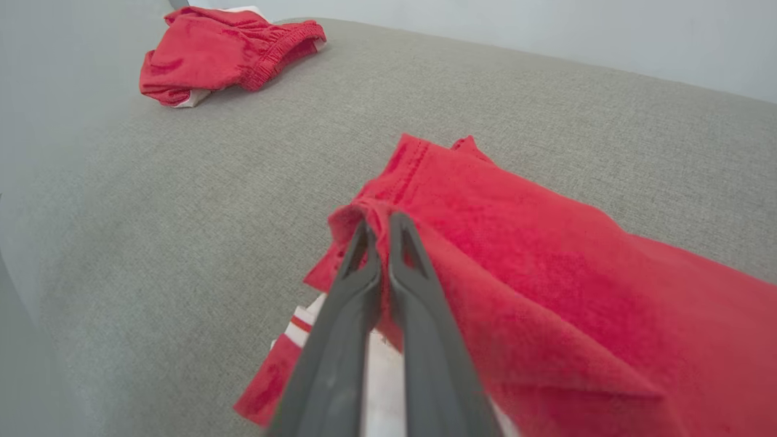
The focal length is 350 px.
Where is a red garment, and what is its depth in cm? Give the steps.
Location: (222, 48)
Edges: (144, 63), (322, 29)
Size in the image = √((322 − 144)² + (63 − 29)²) = 181 px
Real size ≈ 19.7 cm
Depth = focal length × real size / size in the image = 350 × 19.7 / 181 = 38.1 cm
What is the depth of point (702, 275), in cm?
16.4
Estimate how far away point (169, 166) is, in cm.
31.3
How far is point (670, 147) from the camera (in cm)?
23.4
